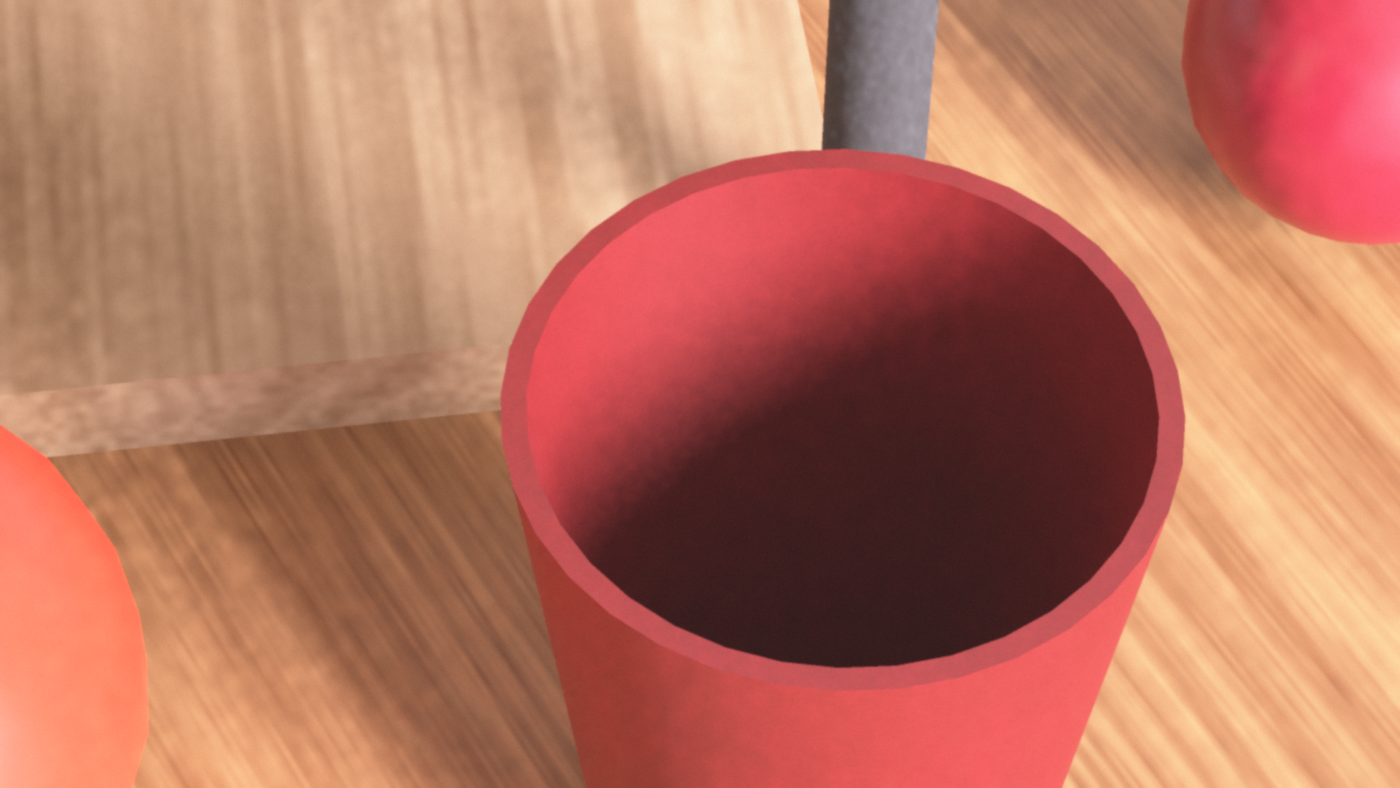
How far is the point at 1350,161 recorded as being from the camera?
574 millimetres

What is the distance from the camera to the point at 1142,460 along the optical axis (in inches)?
18.48

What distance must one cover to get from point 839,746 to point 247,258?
6.63 inches

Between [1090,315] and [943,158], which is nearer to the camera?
[1090,315]

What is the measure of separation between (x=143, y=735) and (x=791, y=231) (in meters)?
0.105

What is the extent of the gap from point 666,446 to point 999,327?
0.046m

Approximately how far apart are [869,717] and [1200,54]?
17.4 centimetres

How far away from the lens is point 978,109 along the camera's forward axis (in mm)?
626

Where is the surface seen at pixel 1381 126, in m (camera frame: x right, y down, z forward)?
(0.096, -0.038, 0.570)

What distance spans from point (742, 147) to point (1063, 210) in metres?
0.051

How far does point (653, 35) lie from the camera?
614 mm

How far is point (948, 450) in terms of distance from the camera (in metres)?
0.514

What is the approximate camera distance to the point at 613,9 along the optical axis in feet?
2.024

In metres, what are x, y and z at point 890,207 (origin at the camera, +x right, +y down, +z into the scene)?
(0.023, -0.023, 0.489)

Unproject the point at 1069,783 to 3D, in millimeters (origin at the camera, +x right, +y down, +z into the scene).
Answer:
(50, 53, 550)

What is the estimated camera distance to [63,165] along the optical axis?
1.956 feet

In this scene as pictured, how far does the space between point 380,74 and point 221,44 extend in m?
0.025

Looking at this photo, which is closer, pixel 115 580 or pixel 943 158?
pixel 115 580

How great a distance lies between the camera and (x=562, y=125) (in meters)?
0.602

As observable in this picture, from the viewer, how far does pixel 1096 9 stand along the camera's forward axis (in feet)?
2.097
